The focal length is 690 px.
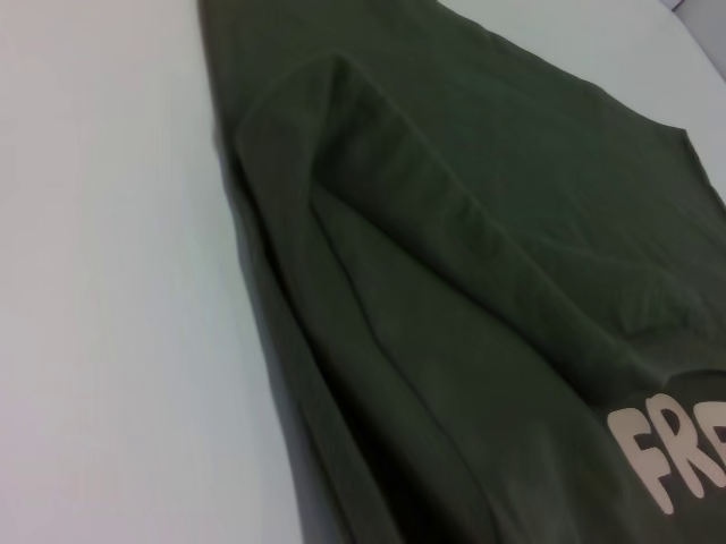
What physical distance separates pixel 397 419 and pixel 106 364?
0.303 feet

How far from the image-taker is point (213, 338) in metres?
0.21

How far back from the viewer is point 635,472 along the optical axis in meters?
0.30

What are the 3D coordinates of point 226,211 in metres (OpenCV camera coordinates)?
(-0.046, -0.023, 0.246)

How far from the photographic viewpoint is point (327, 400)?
217 millimetres

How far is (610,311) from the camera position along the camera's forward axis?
37.1 centimetres

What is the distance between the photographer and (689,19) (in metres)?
1.09

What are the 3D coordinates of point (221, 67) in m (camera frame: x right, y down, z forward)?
(-0.056, -0.089, 0.294)

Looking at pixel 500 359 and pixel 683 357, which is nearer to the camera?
pixel 500 359

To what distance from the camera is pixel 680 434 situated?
34.6 cm

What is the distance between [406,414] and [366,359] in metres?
0.02

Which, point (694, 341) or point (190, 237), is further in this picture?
point (694, 341)

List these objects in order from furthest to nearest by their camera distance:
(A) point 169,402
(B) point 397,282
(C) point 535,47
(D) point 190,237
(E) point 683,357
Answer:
1. (C) point 535,47
2. (E) point 683,357
3. (B) point 397,282
4. (D) point 190,237
5. (A) point 169,402

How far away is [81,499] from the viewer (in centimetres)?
16.1

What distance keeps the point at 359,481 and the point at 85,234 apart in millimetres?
109

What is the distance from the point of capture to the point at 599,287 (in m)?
0.38

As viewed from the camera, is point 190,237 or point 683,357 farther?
point 683,357

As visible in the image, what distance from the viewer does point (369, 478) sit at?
20.8cm

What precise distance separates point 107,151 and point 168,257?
4.3 cm

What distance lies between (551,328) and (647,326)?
102mm

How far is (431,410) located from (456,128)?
0.20 meters

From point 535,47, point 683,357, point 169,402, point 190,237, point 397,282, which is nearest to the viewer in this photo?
point 169,402

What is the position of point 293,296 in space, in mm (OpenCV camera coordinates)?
(-21, 7, 236)
